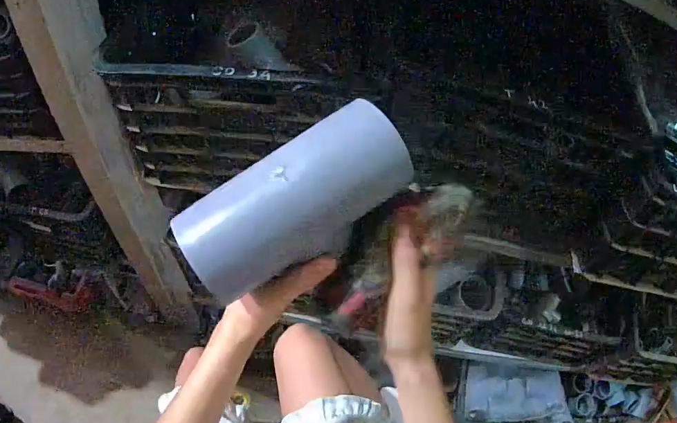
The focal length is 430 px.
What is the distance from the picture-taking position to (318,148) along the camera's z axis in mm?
252

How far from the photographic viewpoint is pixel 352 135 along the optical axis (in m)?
0.254

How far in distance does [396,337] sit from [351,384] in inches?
13.00

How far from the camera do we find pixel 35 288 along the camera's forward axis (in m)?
0.972

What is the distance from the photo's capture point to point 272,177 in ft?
0.803

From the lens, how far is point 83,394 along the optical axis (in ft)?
3.258

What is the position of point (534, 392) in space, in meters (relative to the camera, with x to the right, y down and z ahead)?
(0.468, 0.405, 0.849)

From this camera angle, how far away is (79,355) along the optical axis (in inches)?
39.35

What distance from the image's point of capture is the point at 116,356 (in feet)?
3.331

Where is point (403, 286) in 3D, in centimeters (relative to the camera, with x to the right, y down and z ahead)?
(4.6, 5.1, 28.9)

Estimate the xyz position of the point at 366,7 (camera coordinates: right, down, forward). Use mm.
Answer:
(38, -234, 451)

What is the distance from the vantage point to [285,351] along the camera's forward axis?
59.1cm

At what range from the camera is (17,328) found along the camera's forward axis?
989mm
